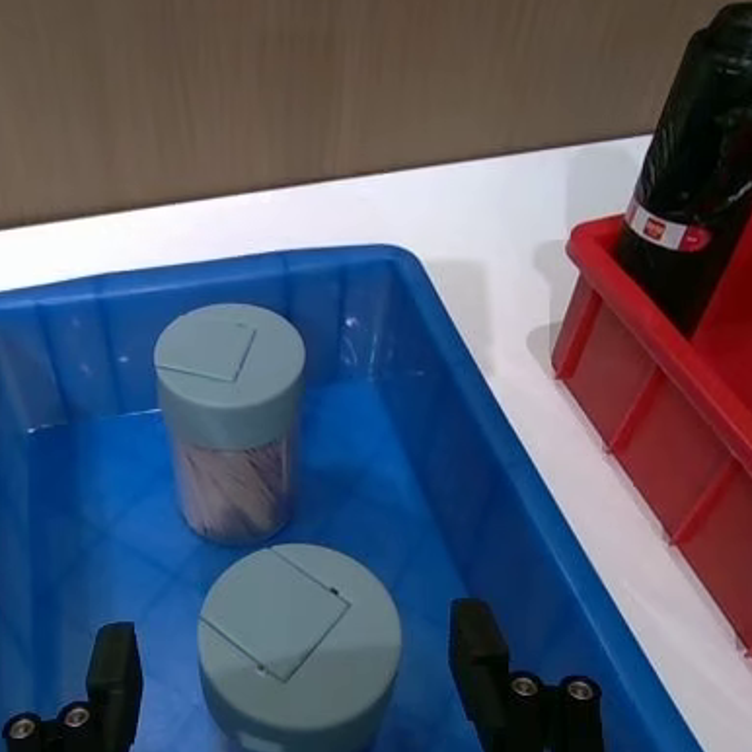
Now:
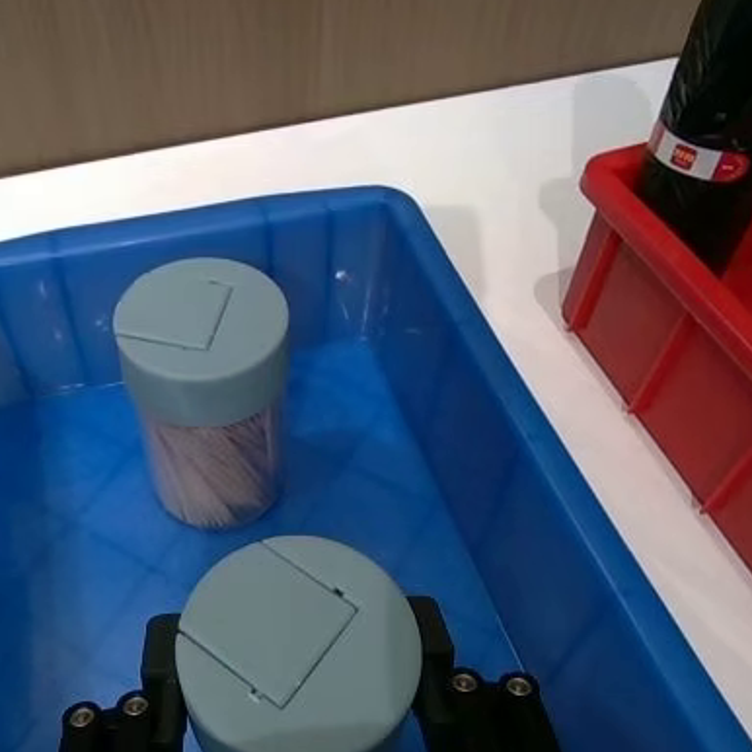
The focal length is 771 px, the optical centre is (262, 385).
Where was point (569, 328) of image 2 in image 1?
[557, 376]
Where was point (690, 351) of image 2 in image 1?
[661, 399]
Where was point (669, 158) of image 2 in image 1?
[642, 230]
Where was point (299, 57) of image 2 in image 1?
[318, 124]
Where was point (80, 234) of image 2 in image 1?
[123, 279]
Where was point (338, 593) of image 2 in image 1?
[333, 591]
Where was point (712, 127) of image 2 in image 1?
[676, 205]
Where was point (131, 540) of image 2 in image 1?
[156, 551]
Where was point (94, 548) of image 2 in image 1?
[123, 556]
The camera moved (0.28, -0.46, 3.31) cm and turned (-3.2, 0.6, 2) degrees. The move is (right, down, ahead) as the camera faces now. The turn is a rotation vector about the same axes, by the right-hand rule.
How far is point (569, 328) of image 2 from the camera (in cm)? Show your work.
Same point in image 1: (557, 376)
Lens distortion: small
Corrected for the turn = (557, 376) rotated by (3.2, -0.6, -2) degrees = (547, 323)
Shift in x = 547 - 569 = -22 px
Pixels from centre = 547 - 262 = 285 px
Depth = (focal length * move right - pixels from centre * move ahead) / shift = (771 * 0.28 - 285 * 3.31) / (-22) = (215.88 - 943.35) / (-22) = -727.47 / (-22) = 33.1 cm
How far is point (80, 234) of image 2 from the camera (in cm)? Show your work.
Same point in image 1: (123, 279)
Lens distortion: small
Corrected for the turn = (123, 279) rotated by (3.2, -0.6, -2) degrees = (109, 240)
Shift in x = 109 - 80 = 29 px
Pixels from centre = 109 - 262 = -153 px
Depth = (focal length * move right - pixels from centre * move ahead) / shift = (771 * 0.28 - (-153) * 3.31) / 29 = (215.88 - (-506.43)) / 29 = 722.31 / 29 = 24.9 cm
